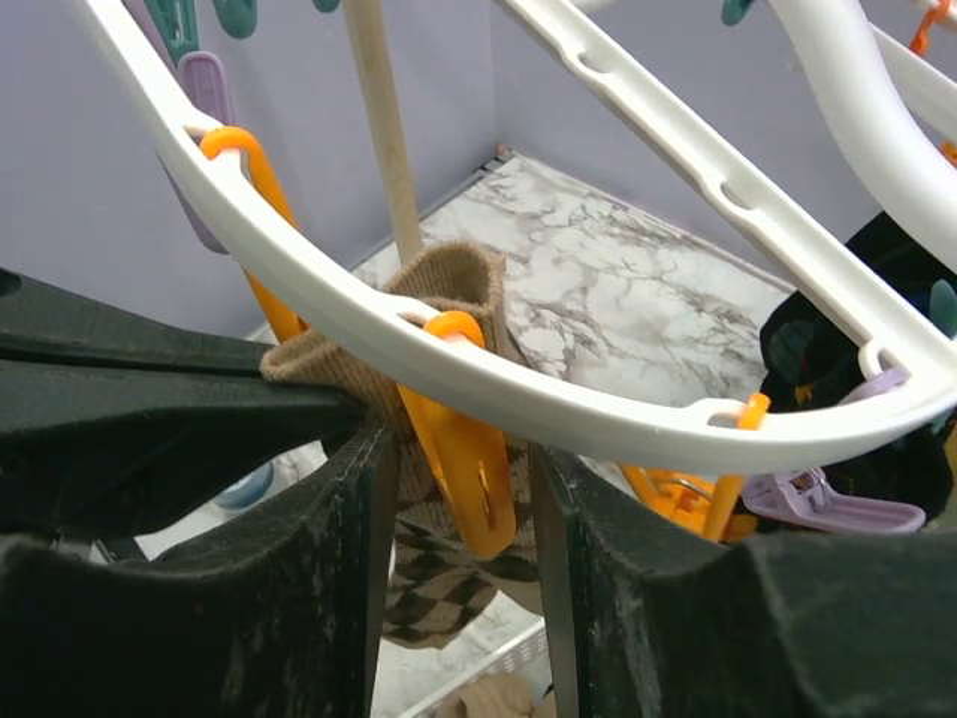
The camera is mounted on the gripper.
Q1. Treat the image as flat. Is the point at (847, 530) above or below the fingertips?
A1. below

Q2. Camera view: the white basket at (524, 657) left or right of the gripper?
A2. right

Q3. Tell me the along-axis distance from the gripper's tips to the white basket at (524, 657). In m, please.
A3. 0.038

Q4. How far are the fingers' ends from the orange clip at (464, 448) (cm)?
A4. 2.3

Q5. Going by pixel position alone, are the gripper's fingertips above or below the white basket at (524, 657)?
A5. above

